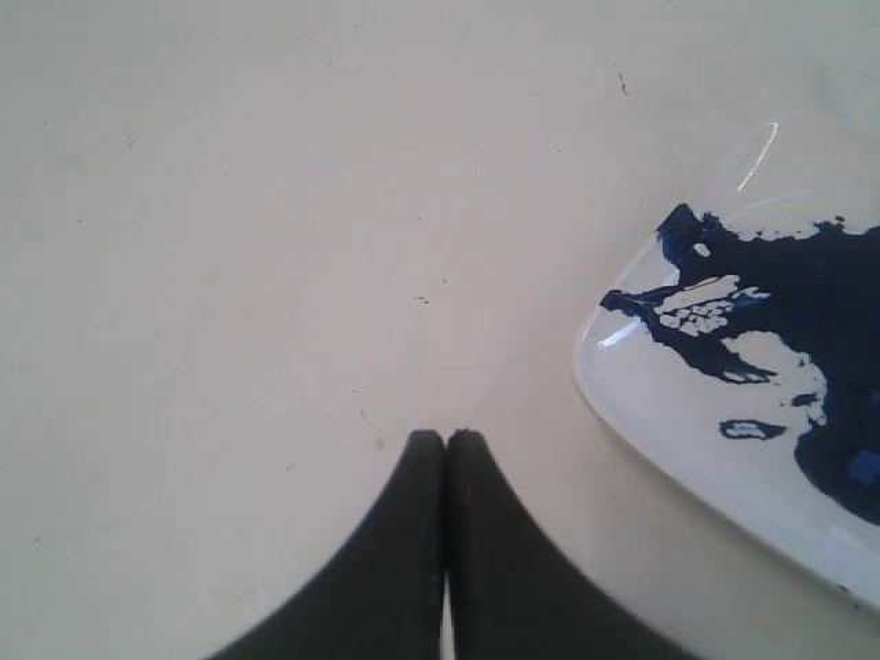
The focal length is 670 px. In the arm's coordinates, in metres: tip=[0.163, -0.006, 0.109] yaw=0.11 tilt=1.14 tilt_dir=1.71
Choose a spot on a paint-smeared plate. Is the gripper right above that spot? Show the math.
Paint-smeared plate: at (729, 356)
Going straight down, the gripper lands: below the picture
Error right in the picture ≈ 0.113 m
Error up in the picture ≈ 0.119 m
Picture right, in the arm's axes = (cos(yaw), sin(yaw)) = (cos(0.11), sin(0.11)) = (0.994, 0.110)
Picture up, in the arm's axes = (-sin(yaw), cos(yaw)) = (-0.110, 0.994)
Move = error right · picture right + error up · picture up = 0.113 · (0.994, 0.110) + 0.119 · (-0.110, 0.994) = (0.099, 0.131) m
New position = tip + move = (0.163, -0.006) + (0.099, 0.131) = (0.262, 0.125) m
Distance to move = √(0.099² + 0.131²) = 0.164 m
Lined up (within 0.02 m)? 0.164 ≥ 0.02, so no
